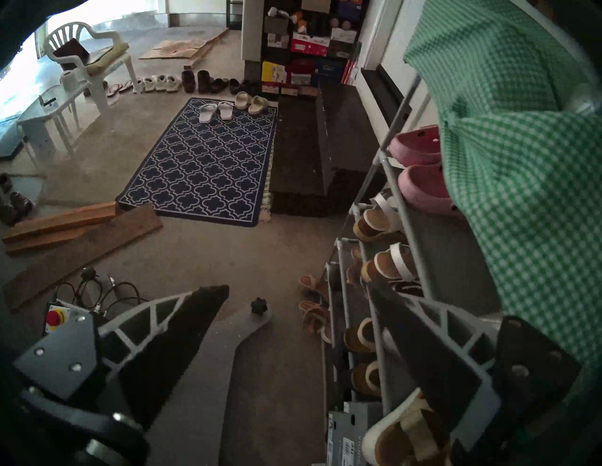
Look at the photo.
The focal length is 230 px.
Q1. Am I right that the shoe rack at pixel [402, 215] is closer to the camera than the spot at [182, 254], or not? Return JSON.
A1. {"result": true}

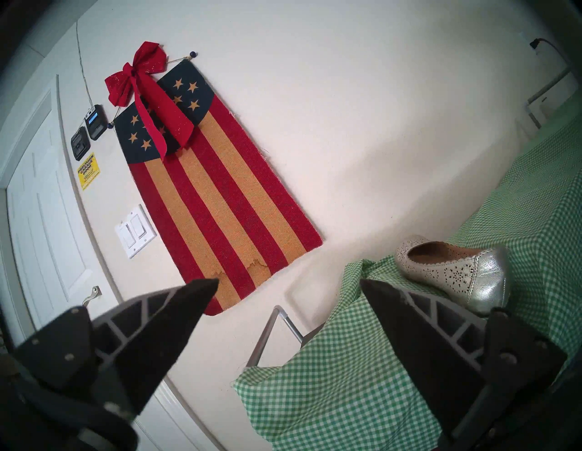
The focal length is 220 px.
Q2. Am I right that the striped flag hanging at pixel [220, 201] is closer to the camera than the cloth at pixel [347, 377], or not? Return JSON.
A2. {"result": false}

